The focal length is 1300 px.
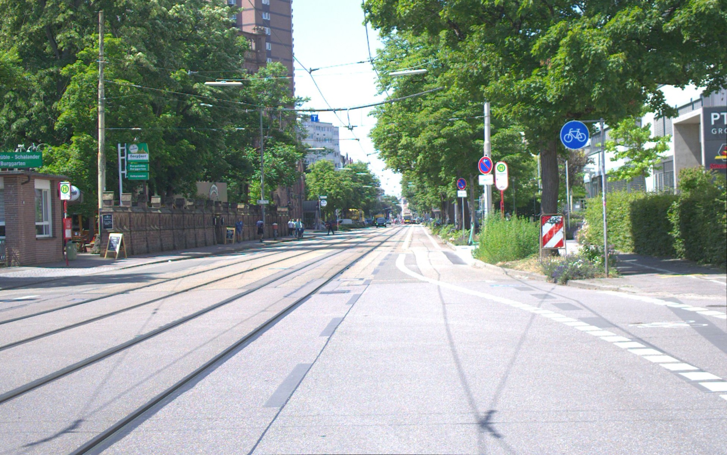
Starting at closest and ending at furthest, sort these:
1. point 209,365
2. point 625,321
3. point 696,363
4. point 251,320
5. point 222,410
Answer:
point 222,410 < point 696,363 < point 209,365 < point 625,321 < point 251,320

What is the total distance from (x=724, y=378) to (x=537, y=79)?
20015 millimetres

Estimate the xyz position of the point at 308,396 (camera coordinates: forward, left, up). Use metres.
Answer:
(10.88, 0.45, -1.45)

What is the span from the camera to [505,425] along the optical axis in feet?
29.9

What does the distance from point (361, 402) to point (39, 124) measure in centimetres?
6038

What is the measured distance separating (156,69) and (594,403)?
2402 inches

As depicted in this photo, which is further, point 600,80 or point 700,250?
point 700,250

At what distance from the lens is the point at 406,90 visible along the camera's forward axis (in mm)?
71781

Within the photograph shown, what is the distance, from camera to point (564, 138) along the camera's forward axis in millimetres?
31909

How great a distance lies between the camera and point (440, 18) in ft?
120

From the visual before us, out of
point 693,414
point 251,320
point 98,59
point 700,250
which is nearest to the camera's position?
point 693,414

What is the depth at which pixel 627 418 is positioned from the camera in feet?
30.6

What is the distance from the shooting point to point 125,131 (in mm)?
68090

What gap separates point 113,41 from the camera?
58523mm

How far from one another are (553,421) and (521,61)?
20.7 meters

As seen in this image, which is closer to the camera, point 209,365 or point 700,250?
point 209,365

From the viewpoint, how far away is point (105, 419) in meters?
10.1

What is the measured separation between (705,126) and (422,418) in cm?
5338

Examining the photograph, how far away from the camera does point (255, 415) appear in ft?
32.8

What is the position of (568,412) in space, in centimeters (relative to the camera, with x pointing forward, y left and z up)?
(966, -154, -140)

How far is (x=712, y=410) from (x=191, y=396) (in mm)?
4449

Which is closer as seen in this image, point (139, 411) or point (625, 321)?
point (139, 411)

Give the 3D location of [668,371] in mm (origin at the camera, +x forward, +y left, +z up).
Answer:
(11941, -2832, -1356)
